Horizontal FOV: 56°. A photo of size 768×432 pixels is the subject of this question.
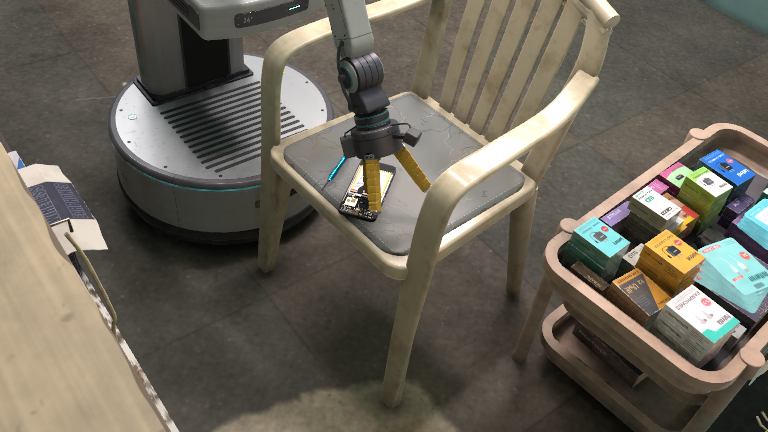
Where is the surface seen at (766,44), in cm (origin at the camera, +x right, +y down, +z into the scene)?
(152.7, -68.5, 287.6)

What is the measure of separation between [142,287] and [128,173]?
0.909 feet

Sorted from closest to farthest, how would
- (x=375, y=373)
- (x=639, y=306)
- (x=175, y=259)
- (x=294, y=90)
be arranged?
(x=639, y=306), (x=375, y=373), (x=175, y=259), (x=294, y=90)

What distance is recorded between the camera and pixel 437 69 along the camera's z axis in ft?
8.293

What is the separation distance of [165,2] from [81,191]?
0.589 metres

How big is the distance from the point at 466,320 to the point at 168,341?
700mm

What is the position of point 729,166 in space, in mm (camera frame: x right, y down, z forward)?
(720, -103, 1501)

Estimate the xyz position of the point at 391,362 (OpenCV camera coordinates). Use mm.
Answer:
(15, 300, 1474)

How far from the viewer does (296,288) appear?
69.90 inches

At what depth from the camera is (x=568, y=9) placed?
1366 mm

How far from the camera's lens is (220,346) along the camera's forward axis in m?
1.636

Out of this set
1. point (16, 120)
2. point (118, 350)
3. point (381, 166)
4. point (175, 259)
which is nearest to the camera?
point (118, 350)

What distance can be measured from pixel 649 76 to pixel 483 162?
169.8cm

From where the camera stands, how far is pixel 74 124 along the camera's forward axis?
2.138 meters

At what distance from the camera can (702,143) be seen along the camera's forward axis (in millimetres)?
1625

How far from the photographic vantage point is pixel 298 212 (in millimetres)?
1842

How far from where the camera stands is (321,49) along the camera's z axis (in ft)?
8.366

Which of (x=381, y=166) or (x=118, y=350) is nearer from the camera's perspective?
(x=118, y=350)

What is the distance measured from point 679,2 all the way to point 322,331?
229.2 cm

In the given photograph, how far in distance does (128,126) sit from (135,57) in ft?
2.426

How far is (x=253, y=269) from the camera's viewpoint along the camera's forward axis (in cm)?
180.6

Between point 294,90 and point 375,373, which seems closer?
point 375,373

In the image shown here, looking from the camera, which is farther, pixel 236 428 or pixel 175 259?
pixel 175 259
